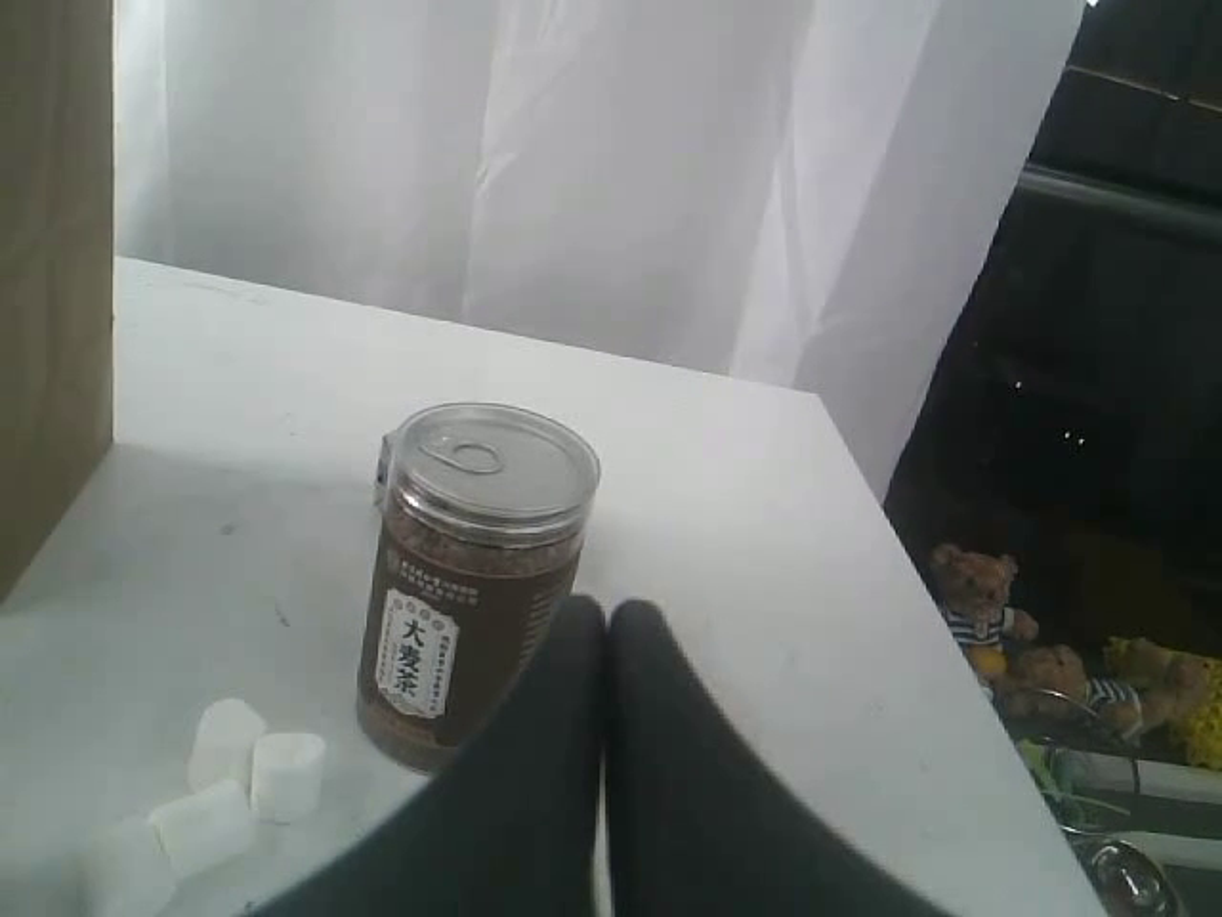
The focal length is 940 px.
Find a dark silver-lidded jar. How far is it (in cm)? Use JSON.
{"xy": [466, 572], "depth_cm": 31.3}
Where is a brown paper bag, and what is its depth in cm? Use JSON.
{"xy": [48, 289], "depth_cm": 39.4}
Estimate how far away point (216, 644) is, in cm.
39.1
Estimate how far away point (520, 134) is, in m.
0.757
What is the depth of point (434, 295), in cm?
81.2
